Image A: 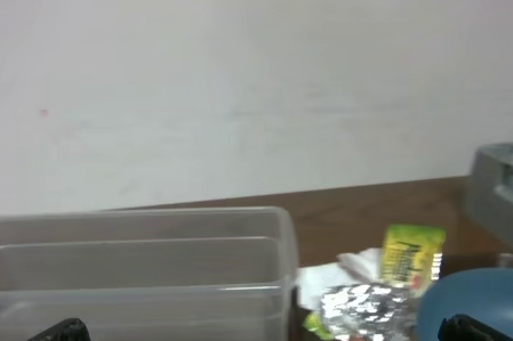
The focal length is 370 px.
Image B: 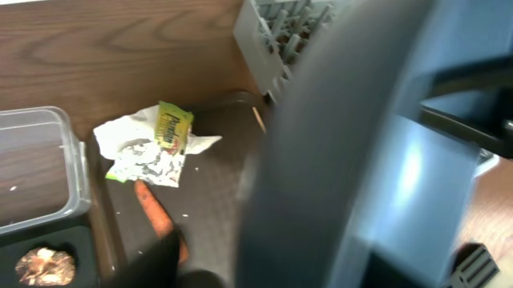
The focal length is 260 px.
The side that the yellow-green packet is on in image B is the left.
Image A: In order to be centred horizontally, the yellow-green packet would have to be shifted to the left.
